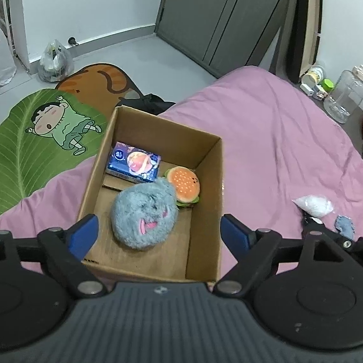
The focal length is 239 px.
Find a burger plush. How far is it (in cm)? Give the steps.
Position in the image: (183, 184)
Opposite edges: (176, 166), (193, 204)
Size in pixels = sqrt((193 - 176)^2 + (204 - 166)^2) = 42 px
True size ≈ 5.9 cm
Distance from the camera = focal length * true size / size in pixels = 239 * 5.9 / 42 = 33.6 cm
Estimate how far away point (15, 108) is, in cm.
90.5
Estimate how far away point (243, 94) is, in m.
0.517
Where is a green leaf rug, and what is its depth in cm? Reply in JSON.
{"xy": [34, 146], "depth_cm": 83.2}
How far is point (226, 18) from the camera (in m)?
1.086
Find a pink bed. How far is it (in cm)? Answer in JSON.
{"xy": [274, 146], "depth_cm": 45.5}
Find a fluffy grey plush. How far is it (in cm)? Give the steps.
Position in the image: (143, 213)
Opposite edges: (111, 225), (177, 205)
Size in pixels = sqrt((177 - 111)^2 + (225 - 205)^2) = 69 px
True size ≈ 7.9 cm
Distance from the camera = focal length * true size / size in pixels = 239 * 7.9 / 69 = 27.4 cm
